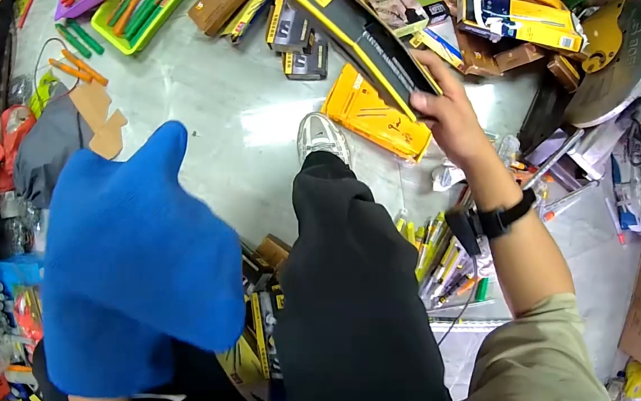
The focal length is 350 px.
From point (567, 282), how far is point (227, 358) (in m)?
0.64

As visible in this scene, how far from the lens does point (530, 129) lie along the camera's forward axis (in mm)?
741

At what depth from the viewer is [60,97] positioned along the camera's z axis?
0.76m

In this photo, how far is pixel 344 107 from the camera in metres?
0.74

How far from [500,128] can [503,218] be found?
22.53 inches

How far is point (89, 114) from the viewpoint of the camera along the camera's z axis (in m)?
0.77

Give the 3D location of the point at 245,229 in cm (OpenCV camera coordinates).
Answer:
(-16.9, 6.7, 77.9)

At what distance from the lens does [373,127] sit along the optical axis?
2.412 ft

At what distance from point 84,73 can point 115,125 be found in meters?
0.21

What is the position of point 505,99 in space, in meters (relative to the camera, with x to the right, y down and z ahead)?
(0.503, -0.260, 0.817)

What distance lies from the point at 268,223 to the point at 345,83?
35.7 centimetres

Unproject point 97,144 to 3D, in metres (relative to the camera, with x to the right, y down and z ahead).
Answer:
(-0.589, -0.134, 0.772)

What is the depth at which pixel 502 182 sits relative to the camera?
0.36 meters

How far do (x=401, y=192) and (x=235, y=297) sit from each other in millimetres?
572

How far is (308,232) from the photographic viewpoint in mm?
447

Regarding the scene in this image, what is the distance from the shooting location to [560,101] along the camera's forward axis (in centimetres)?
68.8

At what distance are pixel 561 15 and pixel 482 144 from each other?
55.6cm

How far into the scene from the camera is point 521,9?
1.860ft
